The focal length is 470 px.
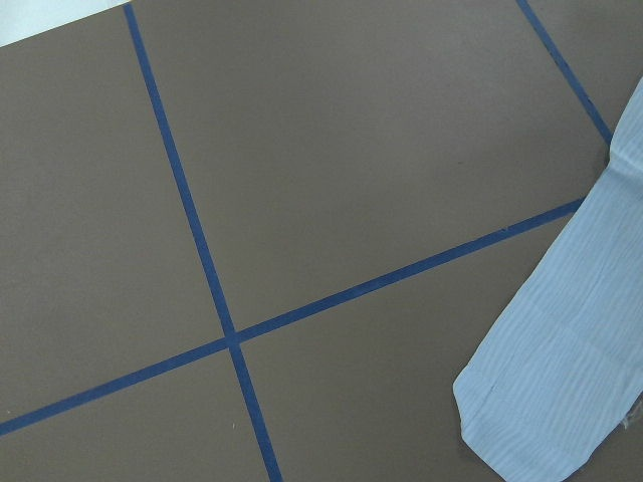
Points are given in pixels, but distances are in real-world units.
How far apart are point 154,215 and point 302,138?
16.3cm

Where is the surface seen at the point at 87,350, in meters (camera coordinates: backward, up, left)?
(-0.416, -0.095, 0.208)

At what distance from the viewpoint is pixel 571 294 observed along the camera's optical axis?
405 mm

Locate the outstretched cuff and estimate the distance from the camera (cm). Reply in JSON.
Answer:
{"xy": [553, 382], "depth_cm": 38.7}

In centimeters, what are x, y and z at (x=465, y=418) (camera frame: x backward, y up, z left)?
(-38.2, -14.3, -11.8)

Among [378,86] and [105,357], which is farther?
[378,86]

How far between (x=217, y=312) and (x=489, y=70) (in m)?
0.360

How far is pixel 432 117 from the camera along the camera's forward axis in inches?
18.24

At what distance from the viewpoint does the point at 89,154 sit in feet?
1.545

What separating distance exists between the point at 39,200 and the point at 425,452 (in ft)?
1.402

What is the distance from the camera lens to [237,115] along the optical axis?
0.475m

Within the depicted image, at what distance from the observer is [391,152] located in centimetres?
45.5

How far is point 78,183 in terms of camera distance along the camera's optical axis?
463 mm

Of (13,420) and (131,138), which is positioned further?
(131,138)

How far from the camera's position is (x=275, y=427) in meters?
0.390

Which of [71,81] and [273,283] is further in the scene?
[71,81]

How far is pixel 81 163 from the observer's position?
469 mm

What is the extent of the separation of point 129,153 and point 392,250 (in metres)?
0.279
